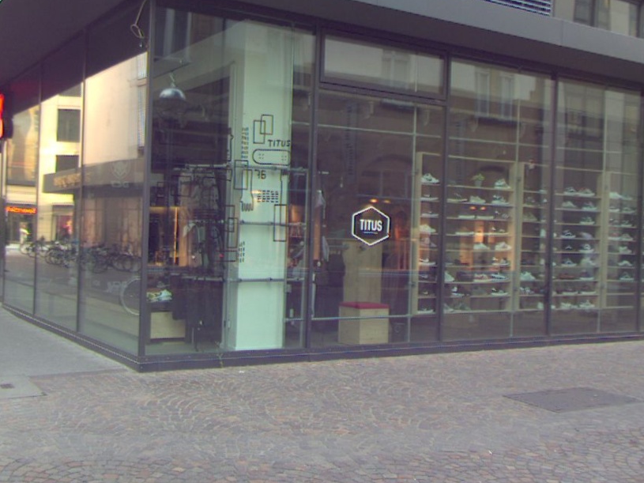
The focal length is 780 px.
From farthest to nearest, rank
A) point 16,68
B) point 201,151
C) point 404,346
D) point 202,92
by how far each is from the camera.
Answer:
point 201,151 → point 202,92 → point 16,68 → point 404,346

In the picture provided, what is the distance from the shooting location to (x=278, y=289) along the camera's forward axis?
364 inches

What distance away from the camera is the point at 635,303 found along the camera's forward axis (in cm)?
1262

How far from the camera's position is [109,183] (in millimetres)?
8539

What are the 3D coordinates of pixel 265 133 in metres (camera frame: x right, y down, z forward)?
(-0.69, -1.21, 9.07)

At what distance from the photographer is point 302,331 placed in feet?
29.6

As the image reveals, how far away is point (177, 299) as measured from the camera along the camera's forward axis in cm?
926

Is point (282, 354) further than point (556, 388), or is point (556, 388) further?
point (282, 354)

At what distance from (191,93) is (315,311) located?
4.79m

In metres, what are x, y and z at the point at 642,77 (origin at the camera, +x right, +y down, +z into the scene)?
(4.83, -2.41, 12.53)

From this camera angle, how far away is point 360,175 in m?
18.9

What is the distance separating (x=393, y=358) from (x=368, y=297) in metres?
2.12

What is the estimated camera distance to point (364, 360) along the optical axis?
29.0ft

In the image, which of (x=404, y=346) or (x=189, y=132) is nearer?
(x=404, y=346)

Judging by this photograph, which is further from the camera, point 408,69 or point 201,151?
point 201,151

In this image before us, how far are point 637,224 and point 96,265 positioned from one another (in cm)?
2099

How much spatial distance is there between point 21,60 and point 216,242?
4.63m

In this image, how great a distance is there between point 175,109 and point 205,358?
5.36 meters

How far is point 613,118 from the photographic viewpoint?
14.3m

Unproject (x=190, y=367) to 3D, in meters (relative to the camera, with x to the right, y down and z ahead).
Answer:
(-1.39, 1.26, 8.02)

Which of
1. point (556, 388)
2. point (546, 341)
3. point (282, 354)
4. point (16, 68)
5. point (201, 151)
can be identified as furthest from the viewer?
point (201, 151)

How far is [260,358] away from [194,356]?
2.61 feet

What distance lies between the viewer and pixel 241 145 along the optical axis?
29.2 ft
